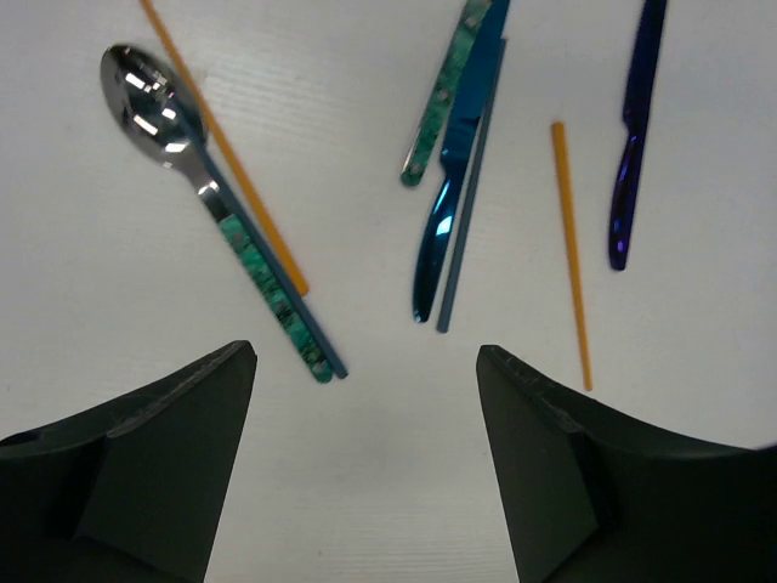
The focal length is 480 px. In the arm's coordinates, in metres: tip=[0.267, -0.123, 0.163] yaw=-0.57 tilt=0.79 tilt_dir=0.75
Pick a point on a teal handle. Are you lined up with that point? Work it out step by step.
Teal handle: pixel (271, 281)
Going straight down, the gripper lands at: (318, 297)
Gap right in the image ≈ -0.028 m
Gap up in the image ≈ 0.012 m
Image right, in the arm's axes = (cos(yaw), sin(yaw)) = (cos(-0.57), sin(-0.57)) = (0.842, -0.540)
Image up, in the arm's axes = (-sin(yaw), cos(yaw)) = (0.540, 0.842)
Move = gap right · image right + gap up · image up = -0.028 · (0.842, -0.540) + 0.012 · (0.540, 0.842) = (-0.017, 0.025) m
New position = tip + move = (0.267, -0.123) + (-0.017, 0.025) = (0.250, -0.098) m
Distance to move = √((-0.017)² + 0.025²) = 0.030 m
Lined up (within 0.02 m)? 0.030 ≥ 0.02, so no
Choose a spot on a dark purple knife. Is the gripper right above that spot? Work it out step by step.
Dark purple knife: pixel (631, 146)
Going straight down, the gripper lands at: (318, 297)
Gap right in the image ≈ 0.210 m
Gap up in the image ≈ 0.099 m
Image right, in the arm's axes = (cos(yaw), sin(yaw)) = (cos(-0.57), sin(-0.57)) = (0.842, -0.540)
Image up, in the arm's axes = (-sin(yaw), cos(yaw)) = (0.540, 0.842)
Move = gap right · image right + gap up · image up = 0.210 · (0.842, -0.540) + 0.099 · (0.540, 0.842) = (0.230, -0.030) m
New position = tip + move = (0.267, -0.123) + (0.230, -0.030) = (0.497, -0.153) m
Distance to move = √(0.230² + (-0.030)²) = 0.232 m
Lined up (within 0.02 m)? 0.232 ≥ 0.02, so no
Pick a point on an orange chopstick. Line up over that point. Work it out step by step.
Orange chopstick: pixel (237, 169)
Going straight down, the gripper lands at: (318, 297)
Gap right in the image ≈ -0.045 m
Gap up in the image ≈ 0.074 m
Image right, in the arm's axes = (cos(yaw), sin(yaw)) = (cos(-0.57), sin(-0.57)) = (0.842, -0.540)
Image up, in the arm's axes = (-sin(yaw), cos(yaw)) = (0.540, 0.842)
Move = gap right · image right + gap up · image up = -0.045 · (0.842, -0.540) + 0.074 · (0.540, 0.842) = (0.002, 0.087) m
New position = tip + move = (0.267, -0.123) + (0.002, 0.087) = (0.269, -0.036) m
Distance to move = √(0.002² + 0.087²) = 0.087 m
Lined up to begin with (within 0.02 m)? 0.087 ≥ 0.02, so no
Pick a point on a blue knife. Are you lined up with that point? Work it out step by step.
Blue knife: pixel (455, 182)
Going straight down, the gripper lands at: (318, 297)
Gap right in the image ≈ 0.085 m
Gap up in the image ≈ 0.071 m
Image right, in the arm's axes = (cos(yaw), sin(yaw)) = (cos(-0.57), sin(-0.57)) = (0.842, -0.540)
Image up, in the arm's axes = (-sin(yaw), cos(yaw)) = (0.540, 0.842)
Move = gap right · image right + gap up · image up = 0.085 · (0.842, -0.540) + 0.071 · (0.540, 0.842) = (0.110, 0.014) m
New position = tip + move = (0.267, -0.123) + (0.110, 0.014) = (0.377, -0.109) m
Distance to move = √(0.110² + 0.014²) = 0.111 m
Lined up (within 0.02 m)? 0.111 ≥ 0.02, so no
